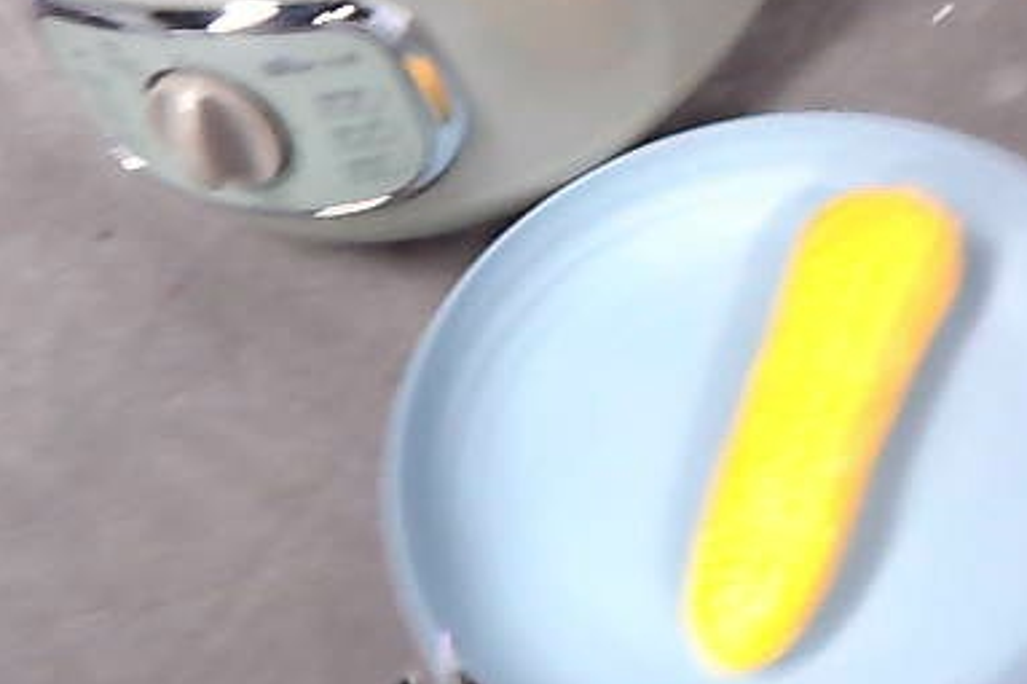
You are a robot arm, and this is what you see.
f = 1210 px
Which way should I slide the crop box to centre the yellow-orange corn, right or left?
right
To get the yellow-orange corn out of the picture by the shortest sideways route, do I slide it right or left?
right
